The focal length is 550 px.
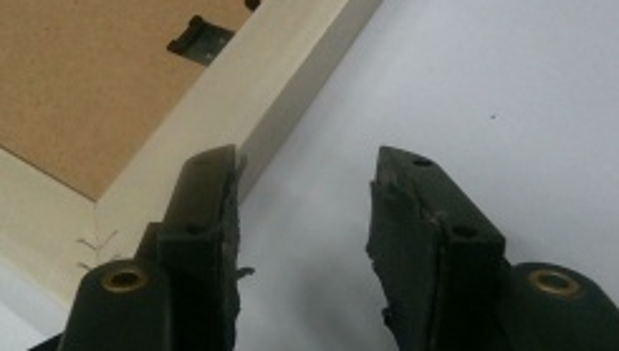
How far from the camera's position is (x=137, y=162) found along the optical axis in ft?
0.377

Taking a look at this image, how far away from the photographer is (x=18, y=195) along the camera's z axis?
0.114 m

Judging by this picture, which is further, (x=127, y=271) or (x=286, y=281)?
(x=286, y=281)

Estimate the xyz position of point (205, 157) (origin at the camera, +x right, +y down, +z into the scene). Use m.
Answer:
(-0.019, -0.003, 0.097)

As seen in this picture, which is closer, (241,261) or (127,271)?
(127,271)

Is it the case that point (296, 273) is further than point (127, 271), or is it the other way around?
point (296, 273)

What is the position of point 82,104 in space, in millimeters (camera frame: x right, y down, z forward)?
(-62, -19, 143)

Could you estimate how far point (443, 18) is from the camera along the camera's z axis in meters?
0.169

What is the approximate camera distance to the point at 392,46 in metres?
0.166

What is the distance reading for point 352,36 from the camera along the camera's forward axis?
6.43 inches

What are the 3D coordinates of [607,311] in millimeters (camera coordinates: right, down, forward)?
(34, 16, 68)

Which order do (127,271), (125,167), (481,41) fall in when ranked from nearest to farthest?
(127,271) < (125,167) < (481,41)

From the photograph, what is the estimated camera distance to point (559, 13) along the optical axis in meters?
0.166

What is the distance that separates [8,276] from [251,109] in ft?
0.218

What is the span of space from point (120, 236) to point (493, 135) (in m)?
0.097

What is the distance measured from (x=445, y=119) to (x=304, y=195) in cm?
4.3

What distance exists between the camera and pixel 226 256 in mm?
78

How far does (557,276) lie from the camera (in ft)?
0.244

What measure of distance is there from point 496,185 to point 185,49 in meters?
0.090

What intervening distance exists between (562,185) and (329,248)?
5.8 cm

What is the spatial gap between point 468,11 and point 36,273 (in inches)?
5.48

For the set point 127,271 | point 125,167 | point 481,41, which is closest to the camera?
point 127,271

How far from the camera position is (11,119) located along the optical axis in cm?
14.4
